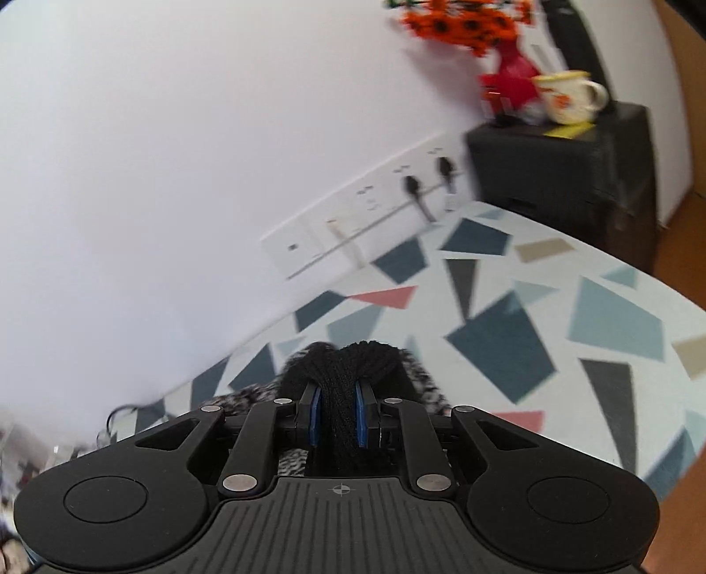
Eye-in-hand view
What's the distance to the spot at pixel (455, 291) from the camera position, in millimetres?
471 mm or so.
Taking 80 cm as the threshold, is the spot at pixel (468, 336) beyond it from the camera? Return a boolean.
False
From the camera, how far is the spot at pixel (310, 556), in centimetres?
About 4.0 cm.
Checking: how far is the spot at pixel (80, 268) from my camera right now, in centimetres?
It's about 51.8 cm away.
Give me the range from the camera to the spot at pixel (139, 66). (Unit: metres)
It's roughly 0.390 m from the lens.
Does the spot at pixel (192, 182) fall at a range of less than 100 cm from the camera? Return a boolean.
True
